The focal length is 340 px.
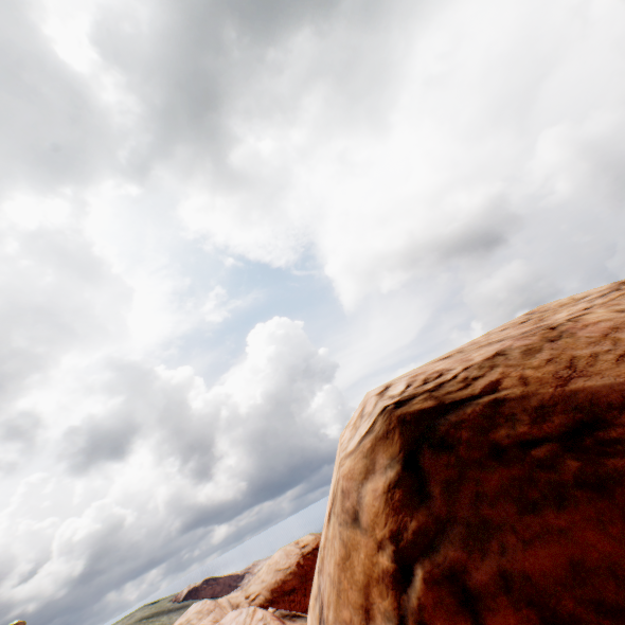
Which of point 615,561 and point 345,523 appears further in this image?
point 345,523

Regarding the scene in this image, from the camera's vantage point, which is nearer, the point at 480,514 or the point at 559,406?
the point at 480,514

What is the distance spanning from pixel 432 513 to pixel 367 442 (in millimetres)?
943

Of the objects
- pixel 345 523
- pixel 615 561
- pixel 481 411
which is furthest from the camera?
pixel 345 523

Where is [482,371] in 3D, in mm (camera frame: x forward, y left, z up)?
(4113, -2017, -699)

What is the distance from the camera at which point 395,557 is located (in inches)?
114

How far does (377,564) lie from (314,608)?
236 cm

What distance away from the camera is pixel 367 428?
3997mm

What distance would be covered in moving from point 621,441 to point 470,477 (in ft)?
3.74

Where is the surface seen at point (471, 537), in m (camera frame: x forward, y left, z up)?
(2.66, -1.21, -1.71)

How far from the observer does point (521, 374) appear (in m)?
3.77

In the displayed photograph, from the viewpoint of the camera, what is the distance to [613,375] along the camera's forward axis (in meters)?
3.28

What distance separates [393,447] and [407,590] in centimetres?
106

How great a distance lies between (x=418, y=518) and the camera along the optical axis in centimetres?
288

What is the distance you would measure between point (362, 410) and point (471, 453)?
1.87 m

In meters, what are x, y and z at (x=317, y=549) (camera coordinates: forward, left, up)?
(27.78, -0.35, -19.01)

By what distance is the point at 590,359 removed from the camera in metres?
3.75

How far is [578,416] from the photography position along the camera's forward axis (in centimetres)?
297

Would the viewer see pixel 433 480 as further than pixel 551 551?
Yes

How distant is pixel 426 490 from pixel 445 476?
0.21 metres

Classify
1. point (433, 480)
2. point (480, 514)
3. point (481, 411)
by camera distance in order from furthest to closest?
point (481, 411), point (433, 480), point (480, 514)

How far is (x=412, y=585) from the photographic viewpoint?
8.88 feet

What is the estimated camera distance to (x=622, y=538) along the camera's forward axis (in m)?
2.32
